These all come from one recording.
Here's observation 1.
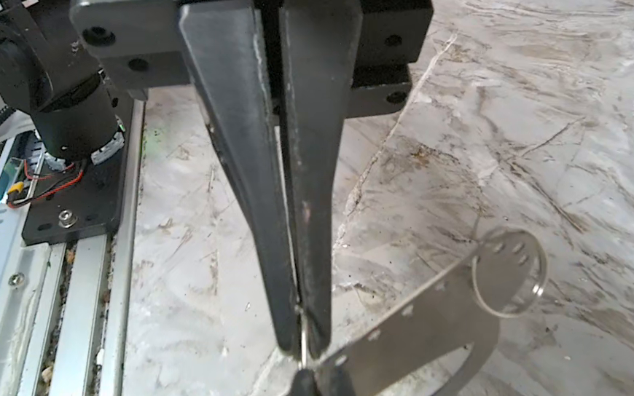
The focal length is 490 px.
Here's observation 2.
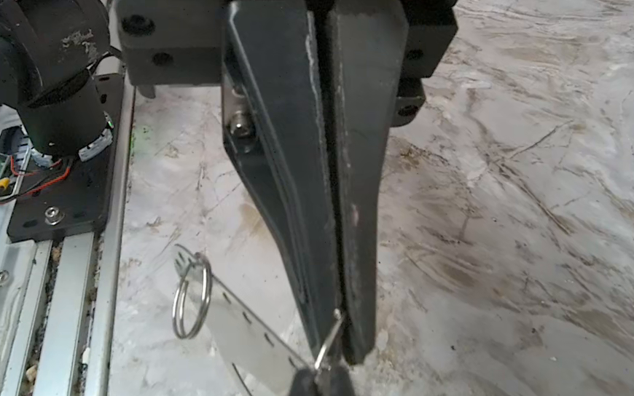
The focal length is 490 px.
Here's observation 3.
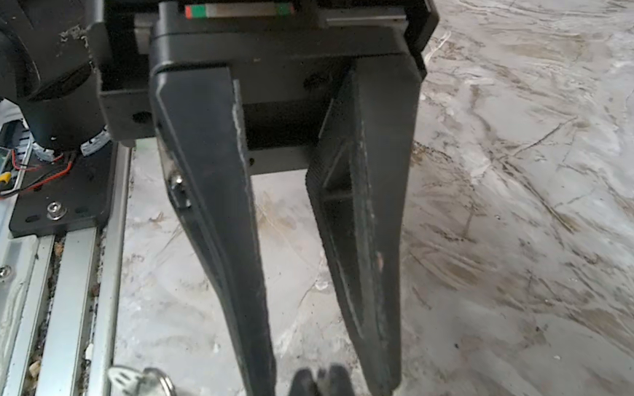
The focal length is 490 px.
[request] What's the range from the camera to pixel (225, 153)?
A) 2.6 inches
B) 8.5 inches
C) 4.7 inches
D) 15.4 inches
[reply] C) 4.7 inches
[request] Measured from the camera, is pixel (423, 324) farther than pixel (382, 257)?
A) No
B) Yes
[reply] B) Yes
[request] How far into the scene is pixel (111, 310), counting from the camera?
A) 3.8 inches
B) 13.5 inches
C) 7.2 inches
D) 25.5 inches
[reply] B) 13.5 inches
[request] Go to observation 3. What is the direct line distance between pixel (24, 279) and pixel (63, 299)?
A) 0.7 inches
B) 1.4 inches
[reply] B) 1.4 inches
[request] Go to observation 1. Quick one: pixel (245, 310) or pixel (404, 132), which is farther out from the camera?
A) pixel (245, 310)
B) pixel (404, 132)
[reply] B) pixel (404, 132)
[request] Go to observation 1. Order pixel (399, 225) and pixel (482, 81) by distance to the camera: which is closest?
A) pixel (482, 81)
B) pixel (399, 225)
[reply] B) pixel (399, 225)
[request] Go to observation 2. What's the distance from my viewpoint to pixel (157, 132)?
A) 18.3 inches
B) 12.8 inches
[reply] A) 18.3 inches
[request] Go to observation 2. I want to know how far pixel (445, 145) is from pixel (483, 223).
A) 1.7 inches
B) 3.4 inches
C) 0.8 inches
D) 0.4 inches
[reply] B) 3.4 inches
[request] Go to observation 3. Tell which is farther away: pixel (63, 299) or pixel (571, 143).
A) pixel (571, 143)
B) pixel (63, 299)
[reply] A) pixel (571, 143)
